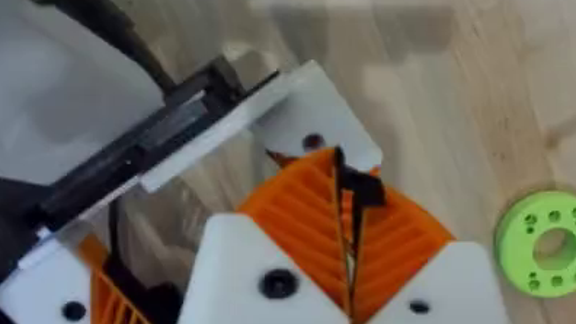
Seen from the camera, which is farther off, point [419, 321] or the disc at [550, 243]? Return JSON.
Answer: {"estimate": "disc at [550, 243]"}
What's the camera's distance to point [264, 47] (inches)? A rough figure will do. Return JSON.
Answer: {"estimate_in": 15}
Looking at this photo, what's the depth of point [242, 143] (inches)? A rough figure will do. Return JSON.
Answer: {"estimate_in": 16}
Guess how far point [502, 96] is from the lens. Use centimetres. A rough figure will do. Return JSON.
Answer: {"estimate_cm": 40}
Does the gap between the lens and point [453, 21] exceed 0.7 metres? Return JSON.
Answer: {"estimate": false}
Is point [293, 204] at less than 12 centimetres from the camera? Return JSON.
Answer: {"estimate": false}
